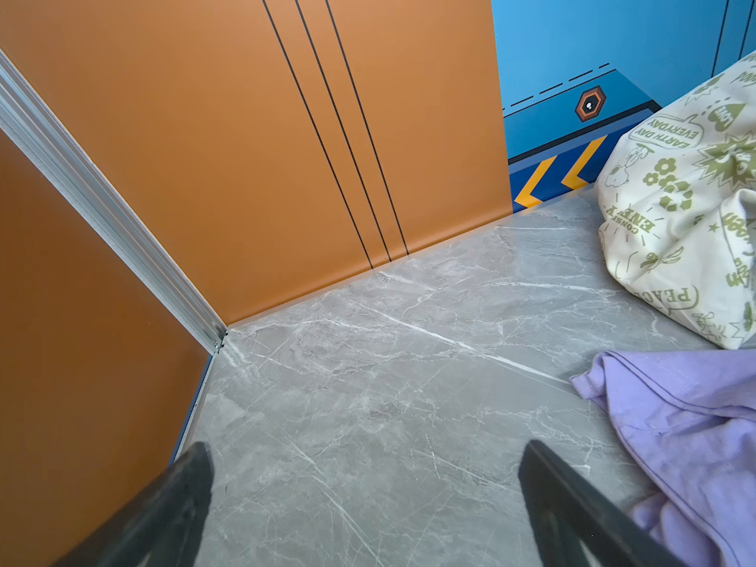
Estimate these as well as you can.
As seen in the photo, from the gripper the white cloth at (715, 182) is off to the right.
Direction to move the gripper sideways, away from the lavender cloth at (721, 420): left.
The vertical direction in the picture that takes the white cloth at (715, 182) to the lavender cloth at (721, 420) is down.
